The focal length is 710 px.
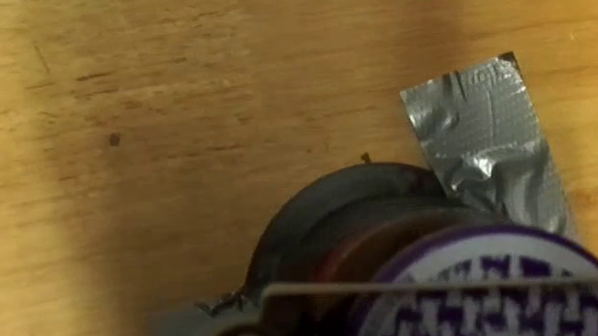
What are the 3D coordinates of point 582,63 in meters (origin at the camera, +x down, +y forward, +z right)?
(-0.042, 0.275, 0.114)

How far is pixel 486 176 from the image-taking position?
0.271 m

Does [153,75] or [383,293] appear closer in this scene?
[383,293]

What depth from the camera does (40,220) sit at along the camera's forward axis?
0.861ft

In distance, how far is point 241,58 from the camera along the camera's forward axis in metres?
0.268

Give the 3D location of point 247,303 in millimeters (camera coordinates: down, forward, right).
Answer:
(49, 262, -18)

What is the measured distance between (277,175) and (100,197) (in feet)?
0.208

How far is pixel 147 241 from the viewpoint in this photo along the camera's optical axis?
264 mm

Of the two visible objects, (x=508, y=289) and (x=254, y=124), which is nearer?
(x=508, y=289)

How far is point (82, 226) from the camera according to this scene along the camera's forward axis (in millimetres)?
263

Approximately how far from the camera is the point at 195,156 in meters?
0.266

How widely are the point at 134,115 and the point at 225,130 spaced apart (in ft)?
0.107

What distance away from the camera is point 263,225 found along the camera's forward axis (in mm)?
266

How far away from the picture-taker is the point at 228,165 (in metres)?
0.267

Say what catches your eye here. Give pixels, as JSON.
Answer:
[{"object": "band", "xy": [523, 282]}]

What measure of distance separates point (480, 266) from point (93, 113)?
0.169 m
